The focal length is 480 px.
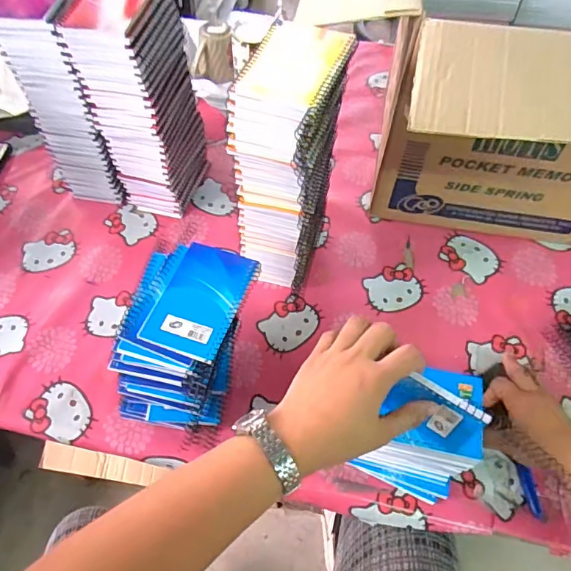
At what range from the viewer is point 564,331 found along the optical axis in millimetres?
642

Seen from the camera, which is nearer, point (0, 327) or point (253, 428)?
point (253, 428)

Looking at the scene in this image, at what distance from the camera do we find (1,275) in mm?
685

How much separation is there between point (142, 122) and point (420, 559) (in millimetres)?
618

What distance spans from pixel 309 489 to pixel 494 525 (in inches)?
7.86

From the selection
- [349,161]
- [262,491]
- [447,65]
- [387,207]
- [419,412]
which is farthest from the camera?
[349,161]

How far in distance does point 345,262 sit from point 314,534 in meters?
0.73

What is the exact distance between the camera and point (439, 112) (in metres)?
0.47

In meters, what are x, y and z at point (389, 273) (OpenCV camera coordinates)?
(0.149, -0.017, 0.702)

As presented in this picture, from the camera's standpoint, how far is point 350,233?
2.440 ft

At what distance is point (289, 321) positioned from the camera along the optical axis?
25.72 inches

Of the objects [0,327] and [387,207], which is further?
[387,207]

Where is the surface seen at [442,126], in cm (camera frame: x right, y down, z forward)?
(14.6, -14.8, 46.8)

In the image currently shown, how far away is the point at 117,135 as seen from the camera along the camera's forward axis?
661 millimetres

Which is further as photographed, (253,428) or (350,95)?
(350,95)

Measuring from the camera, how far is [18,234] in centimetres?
72.8

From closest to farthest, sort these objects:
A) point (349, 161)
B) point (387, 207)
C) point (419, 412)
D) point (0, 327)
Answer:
point (419, 412) → point (0, 327) → point (387, 207) → point (349, 161)

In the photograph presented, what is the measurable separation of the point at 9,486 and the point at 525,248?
49.50 inches

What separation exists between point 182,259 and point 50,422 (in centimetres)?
26.4

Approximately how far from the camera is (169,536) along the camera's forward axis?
0.971ft

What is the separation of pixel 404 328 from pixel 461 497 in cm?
22.1

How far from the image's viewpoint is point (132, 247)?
28.35 inches

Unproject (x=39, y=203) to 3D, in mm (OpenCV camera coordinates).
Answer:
(-400, -133, 773)
